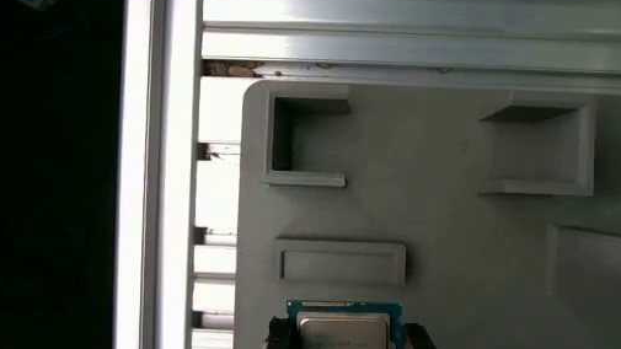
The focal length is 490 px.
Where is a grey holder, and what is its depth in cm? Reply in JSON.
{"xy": [542, 132], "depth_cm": 21.6}
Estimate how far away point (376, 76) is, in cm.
23.1
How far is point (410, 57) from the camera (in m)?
0.229
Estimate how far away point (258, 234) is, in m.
0.222
